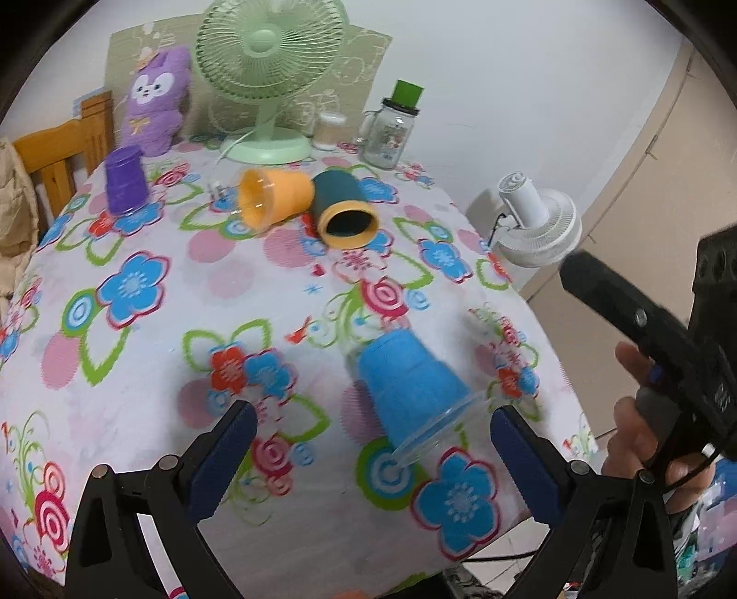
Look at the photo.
Euclidean the spot at [134, 287]–the spot at [285, 260] (cm): 16
the spot at [358, 341] distance from viewpoint (cm): 25
the spot at [471, 474] vs the spot at [371, 562] depth delta (cm): 6
direct distance the spot at [432, 460]–the spot at [371, 562] (cm): 9
distance the spot at [522, 174] to the spot at [471, 474] (cm): 74
the spot at [522, 174] depth (cm): 61
